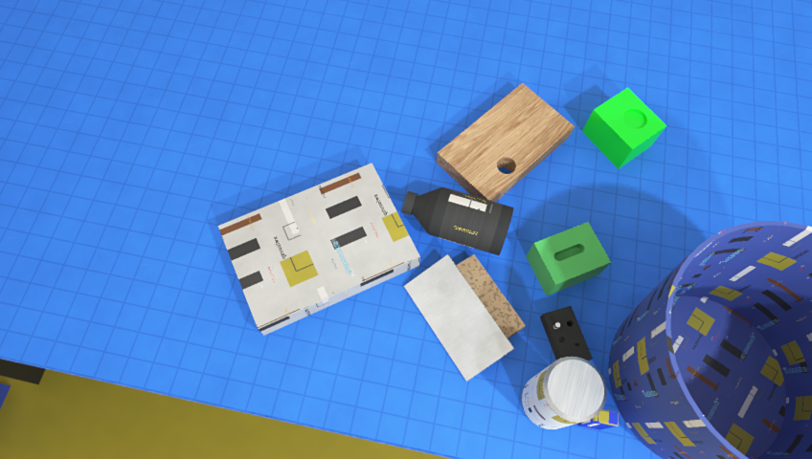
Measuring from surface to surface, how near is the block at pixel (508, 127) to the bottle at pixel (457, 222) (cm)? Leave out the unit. 0.5
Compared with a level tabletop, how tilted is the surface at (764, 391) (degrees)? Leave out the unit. 0
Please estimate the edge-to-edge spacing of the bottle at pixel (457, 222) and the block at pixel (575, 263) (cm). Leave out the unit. 3.6
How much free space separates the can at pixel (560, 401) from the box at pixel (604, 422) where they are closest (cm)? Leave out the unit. 0.5
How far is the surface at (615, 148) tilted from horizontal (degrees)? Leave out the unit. 90
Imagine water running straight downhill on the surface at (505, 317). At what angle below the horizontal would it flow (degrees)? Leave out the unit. 0
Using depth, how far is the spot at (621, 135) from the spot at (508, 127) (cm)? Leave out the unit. 15.2
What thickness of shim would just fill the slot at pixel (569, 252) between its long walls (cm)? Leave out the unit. 1.2
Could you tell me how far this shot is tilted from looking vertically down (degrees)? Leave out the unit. 22
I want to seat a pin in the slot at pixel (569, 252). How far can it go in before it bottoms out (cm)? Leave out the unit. 1.2
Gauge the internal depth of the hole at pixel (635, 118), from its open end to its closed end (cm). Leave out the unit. 0.6
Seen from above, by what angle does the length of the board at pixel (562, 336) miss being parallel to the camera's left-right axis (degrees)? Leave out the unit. 74
